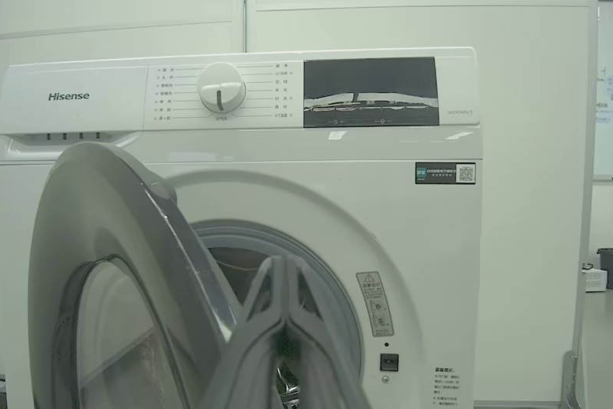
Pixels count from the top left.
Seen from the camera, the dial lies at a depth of 41.8 cm.
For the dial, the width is 5.1 cm.
